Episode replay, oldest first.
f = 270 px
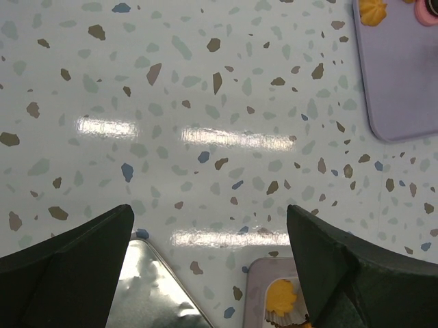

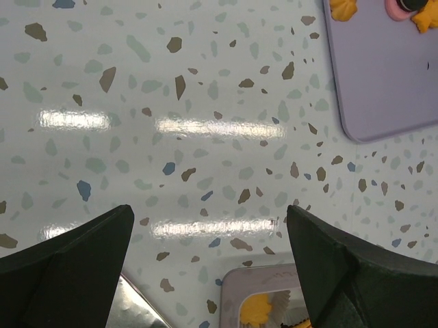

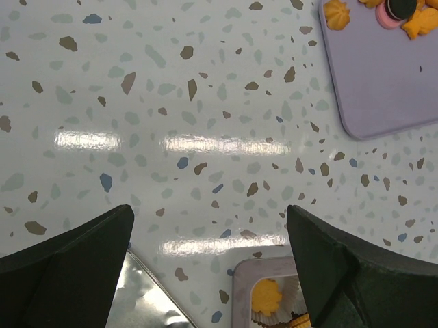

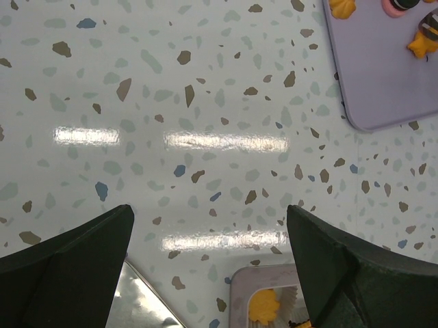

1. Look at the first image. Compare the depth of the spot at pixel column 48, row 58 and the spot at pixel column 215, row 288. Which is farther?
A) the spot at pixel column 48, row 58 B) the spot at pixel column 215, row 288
B) the spot at pixel column 215, row 288
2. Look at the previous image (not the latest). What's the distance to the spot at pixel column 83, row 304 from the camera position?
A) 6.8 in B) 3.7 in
B) 3.7 in
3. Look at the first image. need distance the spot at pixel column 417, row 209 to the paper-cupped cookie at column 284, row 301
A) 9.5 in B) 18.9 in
A) 9.5 in
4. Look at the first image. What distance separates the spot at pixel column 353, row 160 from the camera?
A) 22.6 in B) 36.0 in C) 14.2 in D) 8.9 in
C) 14.2 in
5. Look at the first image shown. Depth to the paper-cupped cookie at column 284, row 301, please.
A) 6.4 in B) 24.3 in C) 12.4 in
C) 12.4 in
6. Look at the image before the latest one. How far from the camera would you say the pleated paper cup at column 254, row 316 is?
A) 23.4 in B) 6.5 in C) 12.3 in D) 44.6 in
C) 12.3 in
